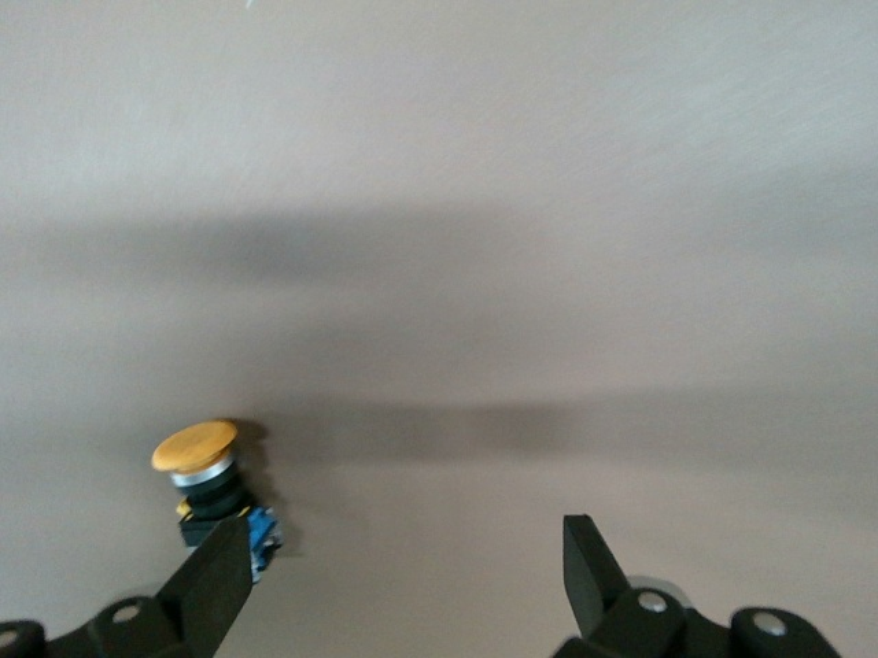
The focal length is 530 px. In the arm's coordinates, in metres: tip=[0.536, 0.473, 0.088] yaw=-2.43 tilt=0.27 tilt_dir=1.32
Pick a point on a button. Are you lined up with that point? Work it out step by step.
Button: pixel (206, 473)
Where the gripper would land: (459, 406)
Gap right in the picture ≈ -0.120 m
Gap up in the picture ≈ -0.034 m
Picture right, in the arm's axes = (cos(yaw), sin(yaw)) = (cos(-2.43), sin(-2.43)) = (-0.757, -0.653)
Picture up, in the arm's axes = (-sin(yaw), cos(yaw)) = (0.653, -0.757)
Move = gap right × picture right + gap up × picture up = -0.120 × (-0.757, -0.653) + (-0.034) × (0.653, -0.757) = (0.069, 0.104) m
New position = tip + move = (0.536, 0.473) + (0.069, 0.104) = (0.605, 0.577) m
Distance to move = √(0.069² + 0.104²) = 0.125 m
Lined up (within 0.02 m)? 0.125 ≥ 0.02, so no
